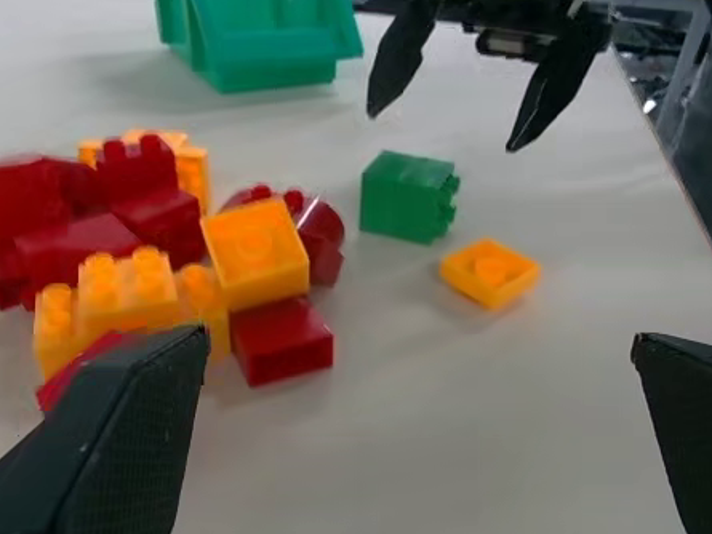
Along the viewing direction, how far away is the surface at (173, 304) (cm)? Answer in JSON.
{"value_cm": 20.4}
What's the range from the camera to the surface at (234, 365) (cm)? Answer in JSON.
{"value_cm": 22.1}
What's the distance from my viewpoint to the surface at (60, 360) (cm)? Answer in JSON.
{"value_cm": 19.8}
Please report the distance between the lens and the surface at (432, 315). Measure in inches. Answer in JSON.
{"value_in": 9.8}
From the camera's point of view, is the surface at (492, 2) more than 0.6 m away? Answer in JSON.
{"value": false}
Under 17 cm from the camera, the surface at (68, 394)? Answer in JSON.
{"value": true}
